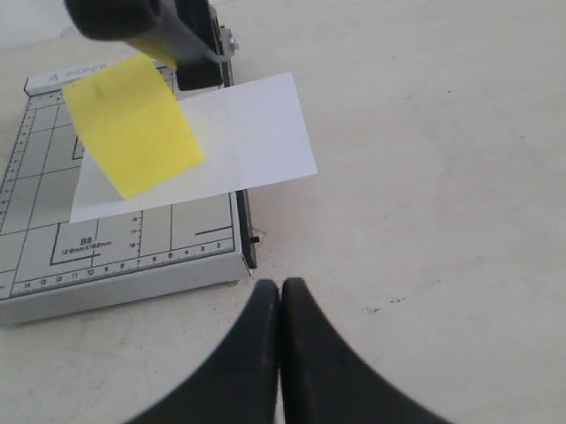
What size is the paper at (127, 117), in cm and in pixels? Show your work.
Real size: about 8.2 cm
Edge pixels: (103, 69), (160, 182)
Size in the image = sqrt((160 - 103)^2 + (182 - 69)^2) = 127 px
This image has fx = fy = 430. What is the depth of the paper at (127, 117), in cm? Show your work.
Distance from the camera = focal length * real size / size in the image = 430 * 8.2 / 127 = 27.8 cm
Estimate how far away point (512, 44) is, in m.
0.378
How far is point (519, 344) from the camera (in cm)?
23.7
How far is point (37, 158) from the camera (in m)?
0.334
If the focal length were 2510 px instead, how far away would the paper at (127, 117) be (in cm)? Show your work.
Distance from the camera = focal length * real size / size in the image = 2510 * 8.2 / 127 = 162.1 cm
